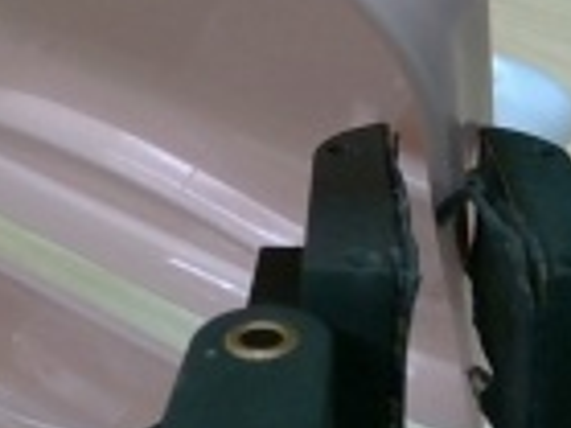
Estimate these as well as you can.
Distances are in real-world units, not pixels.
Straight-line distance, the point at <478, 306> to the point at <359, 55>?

66 millimetres

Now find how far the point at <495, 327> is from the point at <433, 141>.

21 millimetres

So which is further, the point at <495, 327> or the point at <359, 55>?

The point at <359, 55>

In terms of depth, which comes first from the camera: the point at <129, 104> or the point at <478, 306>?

The point at <478, 306>

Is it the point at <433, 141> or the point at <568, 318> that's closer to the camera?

The point at <568, 318>

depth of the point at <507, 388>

83 millimetres

